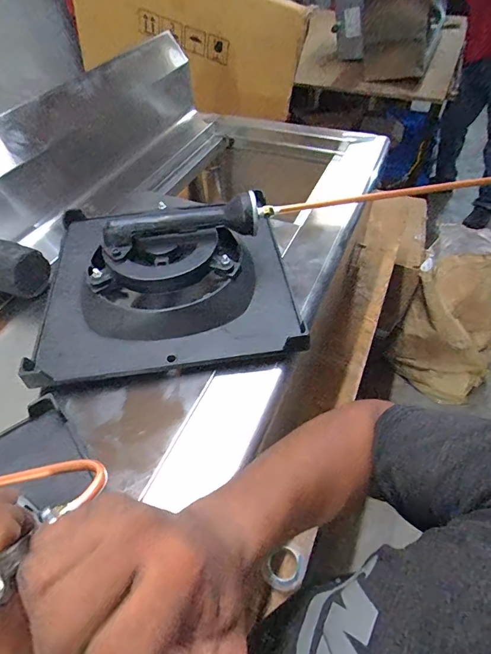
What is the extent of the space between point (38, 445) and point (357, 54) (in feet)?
7.402

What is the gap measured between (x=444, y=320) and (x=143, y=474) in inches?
51.92

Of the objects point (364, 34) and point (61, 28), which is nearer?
point (61, 28)

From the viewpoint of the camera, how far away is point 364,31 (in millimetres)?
1814

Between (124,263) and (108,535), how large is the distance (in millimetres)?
325

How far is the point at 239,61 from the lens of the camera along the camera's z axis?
1.045 metres

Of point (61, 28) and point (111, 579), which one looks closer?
point (111, 579)

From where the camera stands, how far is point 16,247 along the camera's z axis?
49.1 cm

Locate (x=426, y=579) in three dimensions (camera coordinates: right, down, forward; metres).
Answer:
(0.099, 0.138, 0.220)

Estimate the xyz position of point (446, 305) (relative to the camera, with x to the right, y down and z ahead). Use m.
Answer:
(0.691, -0.074, 1.380)

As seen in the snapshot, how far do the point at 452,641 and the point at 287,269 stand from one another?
415mm

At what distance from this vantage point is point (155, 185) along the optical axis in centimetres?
97.4

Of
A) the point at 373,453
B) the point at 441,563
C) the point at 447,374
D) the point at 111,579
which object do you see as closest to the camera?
the point at 111,579

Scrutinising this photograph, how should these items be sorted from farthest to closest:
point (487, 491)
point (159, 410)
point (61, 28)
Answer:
point (61, 28) → point (159, 410) → point (487, 491)

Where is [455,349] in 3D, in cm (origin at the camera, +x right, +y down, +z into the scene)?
(76.4, 8.1, 145.7)

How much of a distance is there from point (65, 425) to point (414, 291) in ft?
3.954

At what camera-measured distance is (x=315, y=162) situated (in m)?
0.879

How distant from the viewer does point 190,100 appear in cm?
85.3

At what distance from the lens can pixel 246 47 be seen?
3.263 feet

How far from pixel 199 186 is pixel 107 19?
0.556 meters

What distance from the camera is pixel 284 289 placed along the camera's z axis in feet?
1.615

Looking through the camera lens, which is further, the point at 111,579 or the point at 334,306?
the point at 334,306

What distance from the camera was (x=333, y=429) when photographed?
36.7 cm
